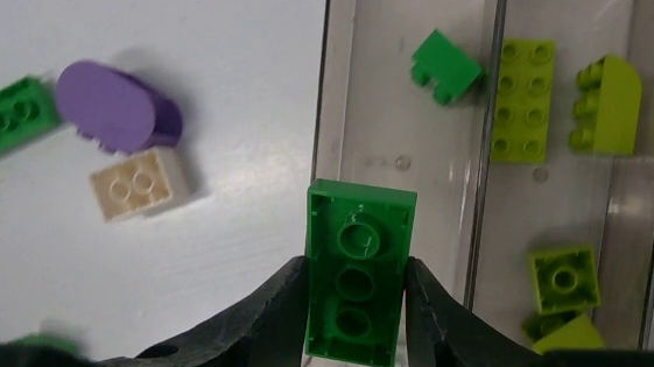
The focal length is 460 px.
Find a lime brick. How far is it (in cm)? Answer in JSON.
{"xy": [528, 61], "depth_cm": 23.6}
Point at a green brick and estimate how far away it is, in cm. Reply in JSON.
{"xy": [359, 224], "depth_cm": 13.4}
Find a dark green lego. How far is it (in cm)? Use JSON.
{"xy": [440, 61], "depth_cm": 22.8}
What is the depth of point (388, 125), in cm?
26.7
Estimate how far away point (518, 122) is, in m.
0.238
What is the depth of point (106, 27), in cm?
28.1
